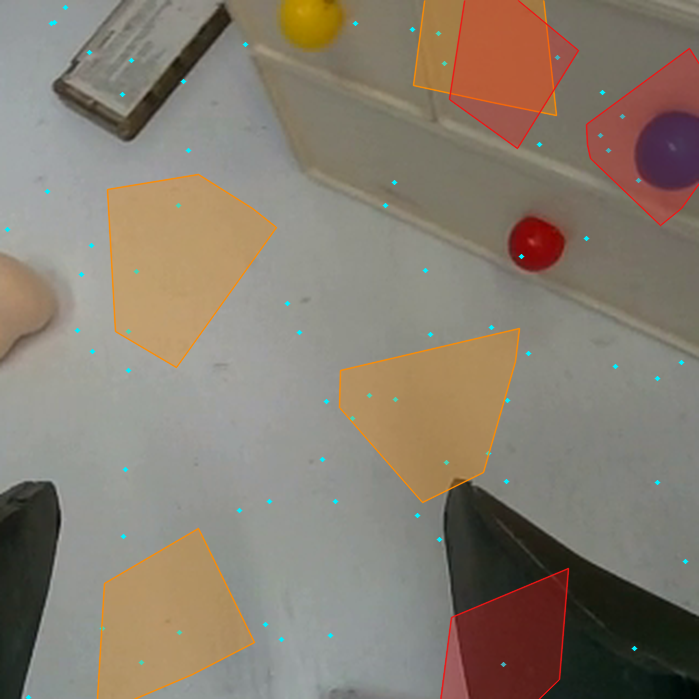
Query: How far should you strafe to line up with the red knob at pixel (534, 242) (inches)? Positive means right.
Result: +3.5
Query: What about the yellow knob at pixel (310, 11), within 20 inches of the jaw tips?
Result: Yes
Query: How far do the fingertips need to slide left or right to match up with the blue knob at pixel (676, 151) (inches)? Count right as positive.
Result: +3.9
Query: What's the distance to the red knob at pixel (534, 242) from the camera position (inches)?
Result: 11.2
